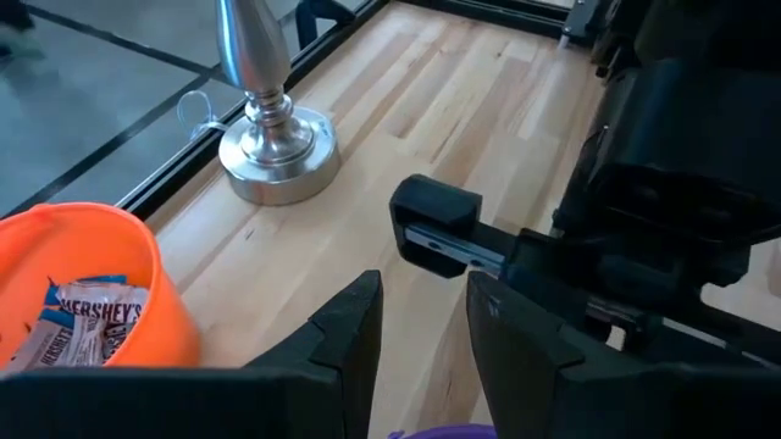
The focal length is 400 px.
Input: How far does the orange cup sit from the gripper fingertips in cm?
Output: about 30.0 cm
